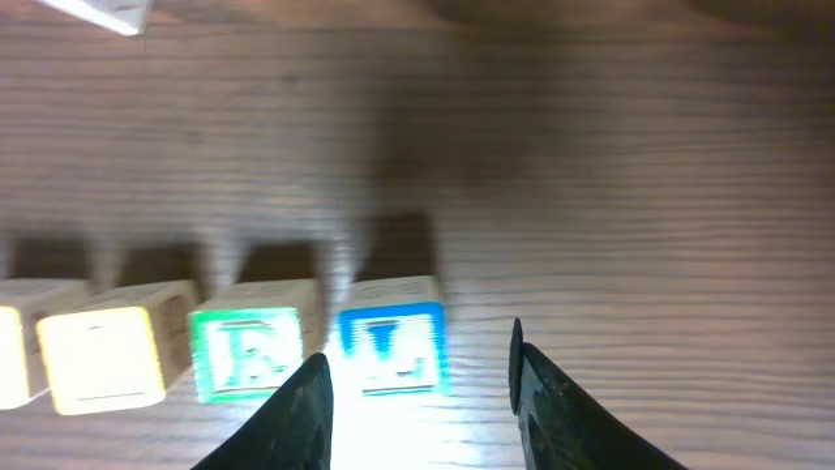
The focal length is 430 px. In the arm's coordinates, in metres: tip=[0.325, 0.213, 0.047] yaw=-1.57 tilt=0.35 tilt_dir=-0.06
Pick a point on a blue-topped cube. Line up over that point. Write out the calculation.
Blue-topped cube: at (393, 325)
Spot straight below the gripper: (411, 348)
Gap right in the image ≈ -0.005 m
Gap up in the image ≈ 0.007 m
Image right, in the arm's axes = (cos(yaw), sin(yaw)) = (cos(-1.57), sin(-1.57)) = (0.001, -1.000)
Image up, in the arm's axes = (-sin(yaw), cos(yaw)) = (1.000, 0.001)
Move = gap right * image right + gap up * image up = -0.005 * (0.001, -1.000) + 0.007 * (1.000, 0.001) = (0.007, 0.005) m
New position = tip + move = (0.325, 0.213) + (0.007, 0.005) = (0.332, 0.218) m
Distance to move = sqrt(0.007^2 + 0.005^2) = 0.009 m
Already lined up (within 0.02 m)? 0.009 < 0.02, so yes
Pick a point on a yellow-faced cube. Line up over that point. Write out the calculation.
Yellow-faced cube: at (114, 345)
Spot straight below the gripper: (411, 348)
Gap right in the image ≈ -0.084 m
Gap up in the image ≈ 0.001 m
Image right, in the arm's axes = (cos(yaw), sin(yaw)) = (cos(-1.57), sin(-1.57)) = (0.001, -1.000)
Image up, in the arm's axes = (-sin(yaw), cos(yaw)) = (1.000, 0.001)
Move = gap right * image right + gap up * image up = -0.084 * (0.001, -1.000) + 0.001 * (1.000, 0.001) = (0.001, 0.084) m
New position = tip + move = (0.325, 0.213) + (0.001, 0.084) = (0.326, 0.297) m
Distance to move = sqrt(0.001^2 + 0.084^2) = 0.084 m
Already lined up (within 0.02 m)? 0.084 >= 0.02, so no
